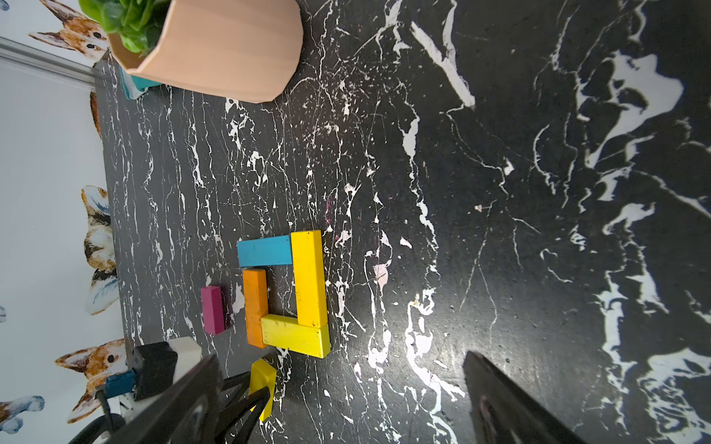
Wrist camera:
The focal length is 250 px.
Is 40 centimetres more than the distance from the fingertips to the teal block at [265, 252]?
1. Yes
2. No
1. Yes
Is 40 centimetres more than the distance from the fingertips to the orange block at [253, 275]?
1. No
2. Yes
2. Yes
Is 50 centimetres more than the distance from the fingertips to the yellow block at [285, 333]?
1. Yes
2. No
1. Yes
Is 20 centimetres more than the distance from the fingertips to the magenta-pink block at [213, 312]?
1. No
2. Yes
1. No
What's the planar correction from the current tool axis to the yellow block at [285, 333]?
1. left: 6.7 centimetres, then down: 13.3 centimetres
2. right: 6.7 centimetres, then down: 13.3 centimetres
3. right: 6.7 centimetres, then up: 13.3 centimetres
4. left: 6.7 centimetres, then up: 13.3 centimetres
1. left: 6.7 centimetres, then down: 13.3 centimetres
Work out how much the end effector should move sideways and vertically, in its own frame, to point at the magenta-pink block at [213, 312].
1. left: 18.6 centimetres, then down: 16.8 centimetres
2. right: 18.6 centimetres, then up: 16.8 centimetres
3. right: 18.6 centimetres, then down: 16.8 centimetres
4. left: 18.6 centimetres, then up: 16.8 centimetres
1. left: 18.6 centimetres, then down: 16.8 centimetres
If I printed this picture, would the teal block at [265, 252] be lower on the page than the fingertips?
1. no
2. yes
1. no
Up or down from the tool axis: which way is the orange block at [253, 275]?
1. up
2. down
2. down
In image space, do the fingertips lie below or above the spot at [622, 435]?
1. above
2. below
1. above
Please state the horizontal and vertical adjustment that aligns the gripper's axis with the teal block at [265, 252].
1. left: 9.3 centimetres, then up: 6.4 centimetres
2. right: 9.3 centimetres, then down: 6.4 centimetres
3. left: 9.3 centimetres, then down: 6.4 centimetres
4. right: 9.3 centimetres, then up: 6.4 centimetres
3. left: 9.3 centimetres, then down: 6.4 centimetres
